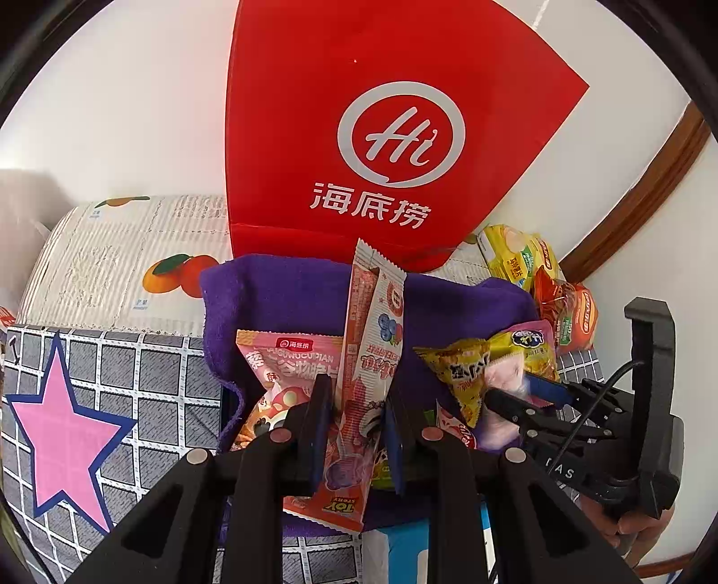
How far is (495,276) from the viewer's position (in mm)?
353

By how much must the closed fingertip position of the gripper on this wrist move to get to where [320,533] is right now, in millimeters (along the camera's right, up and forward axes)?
(-21, -106, 3)

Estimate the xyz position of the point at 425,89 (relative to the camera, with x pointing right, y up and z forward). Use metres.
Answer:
(0.041, 0.128, 0.116)

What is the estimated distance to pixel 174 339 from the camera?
0.191 meters

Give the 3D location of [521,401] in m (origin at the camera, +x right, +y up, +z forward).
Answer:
(0.123, -0.065, 0.168)

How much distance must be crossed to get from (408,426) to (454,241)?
0.217 metres

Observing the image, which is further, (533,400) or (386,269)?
(533,400)

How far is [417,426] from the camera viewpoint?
0.267 feet

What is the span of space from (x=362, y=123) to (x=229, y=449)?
0.709 ft

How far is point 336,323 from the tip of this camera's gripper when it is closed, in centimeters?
11.4

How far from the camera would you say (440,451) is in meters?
0.066

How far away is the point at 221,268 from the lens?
0.201 meters

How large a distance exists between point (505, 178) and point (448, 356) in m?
0.158

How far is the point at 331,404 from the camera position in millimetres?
96

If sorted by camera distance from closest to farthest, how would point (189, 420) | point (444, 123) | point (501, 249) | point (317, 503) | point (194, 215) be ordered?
point (317, 503)
point (444, 123)
point (189, 420)
point (194, 215)
point (501, 249)

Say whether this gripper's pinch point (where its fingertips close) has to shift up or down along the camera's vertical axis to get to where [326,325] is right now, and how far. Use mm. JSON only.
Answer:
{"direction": "up", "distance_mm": 23}

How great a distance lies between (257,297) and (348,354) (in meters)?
0.144

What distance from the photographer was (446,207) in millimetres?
208

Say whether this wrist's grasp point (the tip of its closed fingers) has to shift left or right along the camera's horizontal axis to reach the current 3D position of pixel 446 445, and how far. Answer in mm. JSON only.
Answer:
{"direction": "right", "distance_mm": 26}

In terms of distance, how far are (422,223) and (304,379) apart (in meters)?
0.158

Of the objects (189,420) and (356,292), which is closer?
(356,292)

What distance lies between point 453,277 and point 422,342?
119mm

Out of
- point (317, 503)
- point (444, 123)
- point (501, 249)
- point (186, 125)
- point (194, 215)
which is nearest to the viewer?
point (317, 503)

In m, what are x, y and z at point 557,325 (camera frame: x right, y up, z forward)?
(0.262, -0.017, 0.287)

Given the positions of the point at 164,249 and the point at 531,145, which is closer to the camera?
the point at 531,145

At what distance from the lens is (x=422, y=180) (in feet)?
0.596

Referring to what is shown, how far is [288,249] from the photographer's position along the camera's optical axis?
0.240 meters
